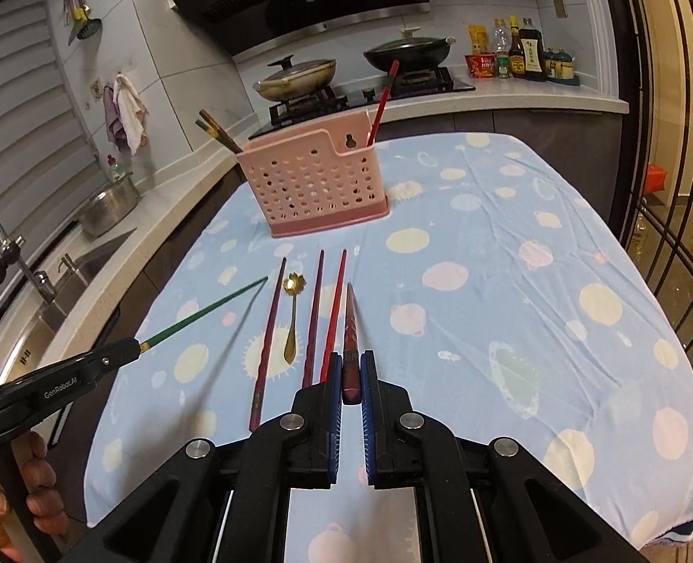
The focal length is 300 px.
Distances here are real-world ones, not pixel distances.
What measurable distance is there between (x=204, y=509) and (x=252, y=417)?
208 mm

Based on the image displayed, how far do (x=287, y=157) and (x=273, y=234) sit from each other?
0.451ft

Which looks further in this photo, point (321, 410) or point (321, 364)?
point (321, 364)

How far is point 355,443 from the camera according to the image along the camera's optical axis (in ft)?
0.674

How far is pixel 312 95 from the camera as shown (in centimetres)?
99.2

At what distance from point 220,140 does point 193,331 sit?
0.253 metres

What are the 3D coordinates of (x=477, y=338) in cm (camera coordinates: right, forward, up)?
(11.3, 24.2, -4.8)

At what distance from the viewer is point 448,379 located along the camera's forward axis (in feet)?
0.732

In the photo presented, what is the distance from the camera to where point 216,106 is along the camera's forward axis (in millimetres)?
980

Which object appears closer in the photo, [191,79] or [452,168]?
[452,168]

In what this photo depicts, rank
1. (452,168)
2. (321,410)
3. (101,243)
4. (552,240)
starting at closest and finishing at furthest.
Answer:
(321,410)
(552,240)
(452,168)
(101,243)

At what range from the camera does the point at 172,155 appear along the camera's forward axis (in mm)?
868

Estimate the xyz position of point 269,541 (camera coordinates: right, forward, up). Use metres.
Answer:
(-0.015, 0.040, -0.049)

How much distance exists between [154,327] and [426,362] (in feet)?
1.255

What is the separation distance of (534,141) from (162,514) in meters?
1.029

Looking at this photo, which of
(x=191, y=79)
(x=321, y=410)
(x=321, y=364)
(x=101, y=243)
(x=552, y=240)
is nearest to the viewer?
(x=321, y=410)

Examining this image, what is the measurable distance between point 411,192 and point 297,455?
44.1 cm

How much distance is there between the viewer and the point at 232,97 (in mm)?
1097

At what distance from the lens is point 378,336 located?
274mm

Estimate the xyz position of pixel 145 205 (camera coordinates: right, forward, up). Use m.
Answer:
(-0.614, 0.763, 0.234)

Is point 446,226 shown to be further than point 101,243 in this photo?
No

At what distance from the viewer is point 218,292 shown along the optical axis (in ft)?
1.298

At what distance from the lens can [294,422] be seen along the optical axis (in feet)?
0.252
